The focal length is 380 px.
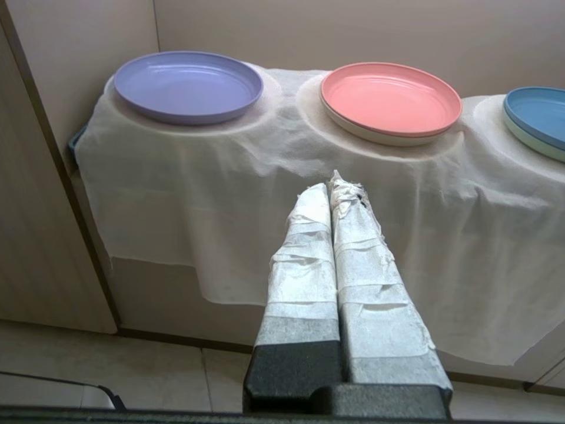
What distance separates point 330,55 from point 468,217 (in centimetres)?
40.5

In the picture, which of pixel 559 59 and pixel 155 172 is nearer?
pixel 155 172

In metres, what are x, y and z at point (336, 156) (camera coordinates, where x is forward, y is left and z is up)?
(0.472, -0.068, 0.068)

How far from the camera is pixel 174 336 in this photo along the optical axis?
76.5 cm

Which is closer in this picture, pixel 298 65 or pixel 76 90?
pixel 76 90

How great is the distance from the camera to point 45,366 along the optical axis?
0.74 m

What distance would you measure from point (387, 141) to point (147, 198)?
1.045 feet

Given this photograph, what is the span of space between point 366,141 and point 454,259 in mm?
200

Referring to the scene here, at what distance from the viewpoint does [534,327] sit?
577 millimetres

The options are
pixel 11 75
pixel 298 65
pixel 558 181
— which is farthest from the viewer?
pixel 298 65

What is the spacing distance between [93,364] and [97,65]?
555 mm

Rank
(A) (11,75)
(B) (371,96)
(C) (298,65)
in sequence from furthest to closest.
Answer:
(C) (298,65)
(B) (371,96)
(A) (11,75)

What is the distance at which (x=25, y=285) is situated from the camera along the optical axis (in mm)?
658

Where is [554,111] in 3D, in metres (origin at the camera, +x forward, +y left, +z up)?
(0.575, -0.428, 0.159)

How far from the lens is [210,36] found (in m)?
0.71

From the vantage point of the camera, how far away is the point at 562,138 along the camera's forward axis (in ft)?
1.69

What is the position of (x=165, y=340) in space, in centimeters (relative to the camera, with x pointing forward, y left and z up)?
(77.5, 23.7, -26.1)

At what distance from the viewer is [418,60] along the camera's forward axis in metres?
0.69

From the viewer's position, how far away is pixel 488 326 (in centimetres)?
57.0

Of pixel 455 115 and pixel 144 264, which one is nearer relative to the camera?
pixel 455 115

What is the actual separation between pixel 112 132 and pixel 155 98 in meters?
0.08

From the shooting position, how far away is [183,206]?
0.49 meters

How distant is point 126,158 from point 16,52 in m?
0.15
